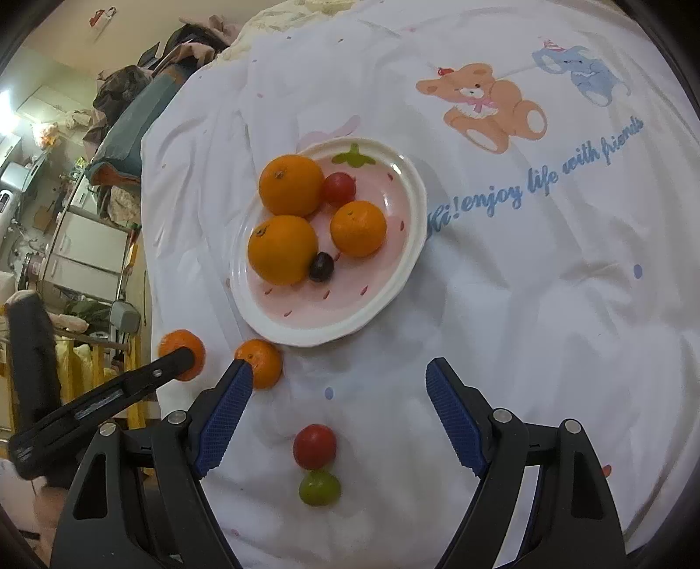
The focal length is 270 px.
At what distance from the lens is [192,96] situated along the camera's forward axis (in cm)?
42.1

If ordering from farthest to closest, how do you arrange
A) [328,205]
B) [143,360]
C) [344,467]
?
[143,360] > [328,205] > [344,467]

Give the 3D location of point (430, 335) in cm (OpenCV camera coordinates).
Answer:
(6.0, 2.9, 17.0)

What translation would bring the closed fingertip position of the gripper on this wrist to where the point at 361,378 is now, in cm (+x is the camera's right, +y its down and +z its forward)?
(1.5, 2.7, 6.1)

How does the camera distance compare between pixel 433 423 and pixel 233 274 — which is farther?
pixel 233 274

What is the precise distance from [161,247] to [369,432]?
0.356 metres

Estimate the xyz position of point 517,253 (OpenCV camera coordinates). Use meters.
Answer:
(0.119, -0.025, 0.151)

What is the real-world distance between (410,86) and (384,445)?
335 mm

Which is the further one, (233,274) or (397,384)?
(233,274)

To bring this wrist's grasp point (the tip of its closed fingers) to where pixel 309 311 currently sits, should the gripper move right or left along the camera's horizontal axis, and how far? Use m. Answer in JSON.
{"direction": "left", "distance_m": 0.026}

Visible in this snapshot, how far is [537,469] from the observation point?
0.104 meters

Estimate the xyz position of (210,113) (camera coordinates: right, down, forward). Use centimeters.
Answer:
(-26.9, -37.1, 42.6)

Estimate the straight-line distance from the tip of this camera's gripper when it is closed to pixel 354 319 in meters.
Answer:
0.058

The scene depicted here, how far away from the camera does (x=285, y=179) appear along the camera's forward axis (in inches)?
8.56

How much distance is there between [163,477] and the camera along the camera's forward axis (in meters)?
0.046

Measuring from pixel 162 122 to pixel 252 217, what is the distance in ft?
1.345

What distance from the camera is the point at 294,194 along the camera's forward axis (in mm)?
224

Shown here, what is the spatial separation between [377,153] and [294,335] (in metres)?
0.168

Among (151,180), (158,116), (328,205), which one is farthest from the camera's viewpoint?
(158,116)

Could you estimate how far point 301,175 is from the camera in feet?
0.720

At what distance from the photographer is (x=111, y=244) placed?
1.822 metres

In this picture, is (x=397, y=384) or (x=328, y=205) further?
(x=328, y=205)

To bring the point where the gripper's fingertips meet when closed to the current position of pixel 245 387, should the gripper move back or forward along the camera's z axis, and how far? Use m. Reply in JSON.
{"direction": "back", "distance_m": 0.023}

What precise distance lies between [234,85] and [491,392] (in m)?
0.666

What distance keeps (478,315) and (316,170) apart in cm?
18.1

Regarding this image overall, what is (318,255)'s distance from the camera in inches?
8.67

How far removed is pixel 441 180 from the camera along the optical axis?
182 millimetres
